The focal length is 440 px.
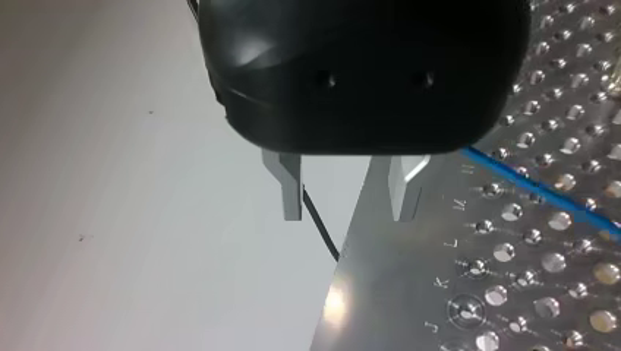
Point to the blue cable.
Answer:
[547, 192]

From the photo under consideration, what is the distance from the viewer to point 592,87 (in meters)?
0.225

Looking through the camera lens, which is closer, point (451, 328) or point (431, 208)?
point (451, 328)

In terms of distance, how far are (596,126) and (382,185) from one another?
0.106m

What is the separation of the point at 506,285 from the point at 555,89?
0.356ft

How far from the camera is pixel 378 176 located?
23.4 cm

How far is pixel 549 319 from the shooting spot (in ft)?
0.598

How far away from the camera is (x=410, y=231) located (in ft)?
0.708

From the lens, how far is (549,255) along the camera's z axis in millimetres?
194

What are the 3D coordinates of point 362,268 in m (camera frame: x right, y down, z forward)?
(0.023, 0.038, 0.214)

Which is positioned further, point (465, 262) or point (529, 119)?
point (529, 119)

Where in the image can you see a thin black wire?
(321,230)

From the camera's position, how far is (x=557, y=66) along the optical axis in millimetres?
236

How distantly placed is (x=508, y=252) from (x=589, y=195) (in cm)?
4.5

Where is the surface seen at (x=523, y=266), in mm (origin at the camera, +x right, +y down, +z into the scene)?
(91, 34, 195)

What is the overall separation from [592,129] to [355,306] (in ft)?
0.468

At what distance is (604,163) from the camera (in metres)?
0.206

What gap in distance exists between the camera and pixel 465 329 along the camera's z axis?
0.621 feet
